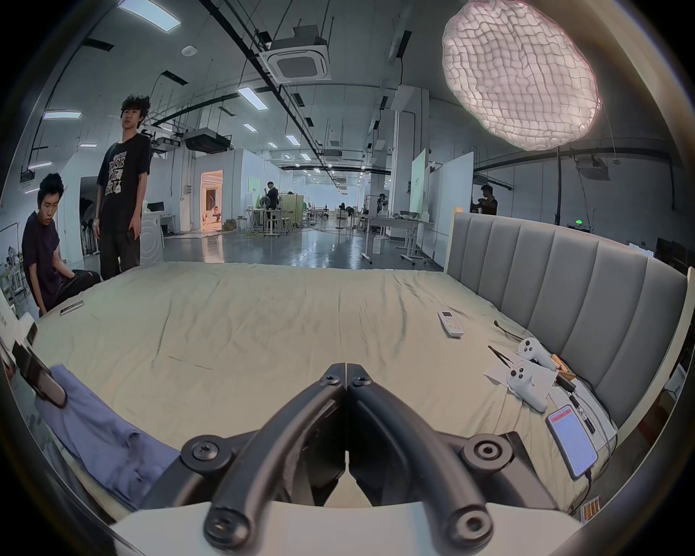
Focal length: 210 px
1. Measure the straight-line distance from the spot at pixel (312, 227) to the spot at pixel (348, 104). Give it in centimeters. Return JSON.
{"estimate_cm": 452.4}
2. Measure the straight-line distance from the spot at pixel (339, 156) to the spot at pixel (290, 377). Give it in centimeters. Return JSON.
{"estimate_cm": 776.4}
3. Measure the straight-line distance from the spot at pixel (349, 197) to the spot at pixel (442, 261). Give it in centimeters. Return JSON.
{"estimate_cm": 456.6}
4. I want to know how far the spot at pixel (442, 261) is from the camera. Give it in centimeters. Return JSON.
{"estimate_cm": 314.6}
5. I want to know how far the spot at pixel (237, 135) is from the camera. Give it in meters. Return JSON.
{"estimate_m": 5.553}
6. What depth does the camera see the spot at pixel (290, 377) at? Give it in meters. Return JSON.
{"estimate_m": 0.353}
